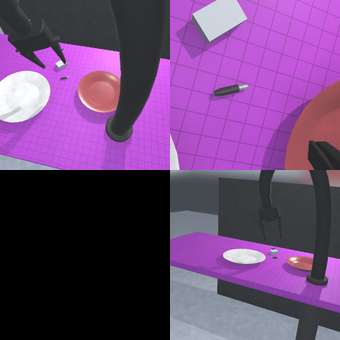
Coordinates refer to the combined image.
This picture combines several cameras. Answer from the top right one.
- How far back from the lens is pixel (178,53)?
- 178 mm.
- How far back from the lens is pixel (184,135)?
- 187 mm.
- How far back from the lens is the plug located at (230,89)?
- 192 mm.
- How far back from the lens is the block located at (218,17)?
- 172 mm.
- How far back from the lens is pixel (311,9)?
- 228 mm.
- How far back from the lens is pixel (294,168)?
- 217 mm.
